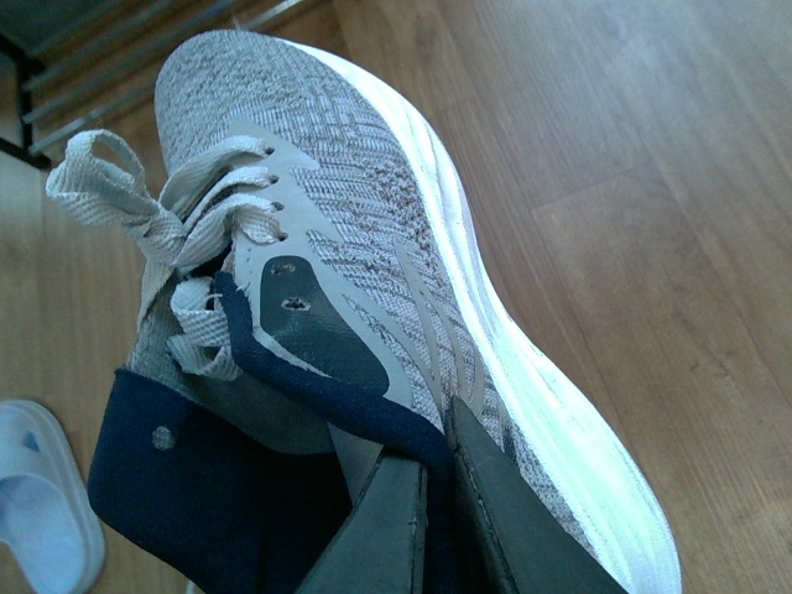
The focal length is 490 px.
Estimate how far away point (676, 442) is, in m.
0.400
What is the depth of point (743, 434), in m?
0.387
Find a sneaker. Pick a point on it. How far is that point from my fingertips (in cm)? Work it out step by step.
Where the fingertips would meet: at (435, 413), depth ≈ 10.0 cm
Sneaker: at (323, 321), depth ≈ 9.4 cm
Ahead = object depth − fingertip depth = 9.4 − 10.0 = -0.6 cm
Right of the fingertips ≈ -2.2 cm
Down from the fingertips ≈ -1.9 cm
Straight-line distance = √(ahead² + right² + down²) = √((-0.6)² + (-2.2)² + (-1.9)²) = 3.0 cm
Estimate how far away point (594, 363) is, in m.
0.436
